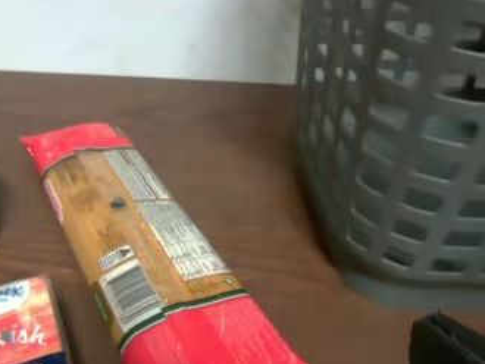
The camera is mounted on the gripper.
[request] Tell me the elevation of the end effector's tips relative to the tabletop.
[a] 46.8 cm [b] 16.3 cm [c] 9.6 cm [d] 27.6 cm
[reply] b
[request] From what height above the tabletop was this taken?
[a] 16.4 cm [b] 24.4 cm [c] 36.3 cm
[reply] b
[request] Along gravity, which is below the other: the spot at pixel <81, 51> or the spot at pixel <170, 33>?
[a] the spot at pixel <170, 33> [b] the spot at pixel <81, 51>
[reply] b
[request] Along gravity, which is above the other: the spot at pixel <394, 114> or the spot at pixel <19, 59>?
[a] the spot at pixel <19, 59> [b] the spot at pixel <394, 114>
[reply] b
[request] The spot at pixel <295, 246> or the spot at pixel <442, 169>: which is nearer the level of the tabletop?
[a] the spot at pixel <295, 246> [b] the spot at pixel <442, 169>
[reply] a
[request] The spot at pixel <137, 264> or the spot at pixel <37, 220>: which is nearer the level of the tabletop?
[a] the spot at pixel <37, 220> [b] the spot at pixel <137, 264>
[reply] a
